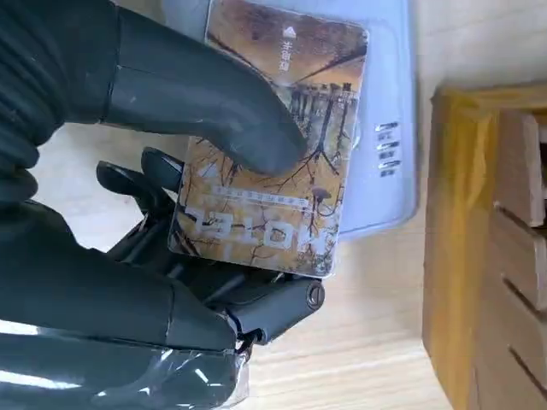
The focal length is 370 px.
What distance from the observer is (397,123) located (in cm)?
17.6

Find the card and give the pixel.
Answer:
(295, 186)

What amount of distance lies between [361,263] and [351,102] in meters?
0.107

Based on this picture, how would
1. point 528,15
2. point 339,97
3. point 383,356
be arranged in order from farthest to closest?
point 383,356, point 528,15, point 339,97

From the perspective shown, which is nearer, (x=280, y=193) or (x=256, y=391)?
(x=280, y=193)

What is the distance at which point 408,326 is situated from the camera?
225mm

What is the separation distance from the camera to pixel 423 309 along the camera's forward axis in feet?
0.716

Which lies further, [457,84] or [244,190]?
[457,84]

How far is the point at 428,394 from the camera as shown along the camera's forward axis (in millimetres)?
250

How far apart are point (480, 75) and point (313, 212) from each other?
127mm

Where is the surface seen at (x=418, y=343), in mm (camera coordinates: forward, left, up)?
(231, -93, -89)

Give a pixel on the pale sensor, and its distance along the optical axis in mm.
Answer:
[391,102], 172 mm

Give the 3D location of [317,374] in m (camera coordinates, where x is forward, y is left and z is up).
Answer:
(0.237, -0.029, -0.110)

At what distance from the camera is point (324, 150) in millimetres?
125

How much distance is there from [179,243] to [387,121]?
0.112 m

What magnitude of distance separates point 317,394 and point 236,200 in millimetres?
179

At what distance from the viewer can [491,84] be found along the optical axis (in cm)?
18.3

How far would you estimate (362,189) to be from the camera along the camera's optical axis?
184 millimetres

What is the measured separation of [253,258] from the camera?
0.410 ft
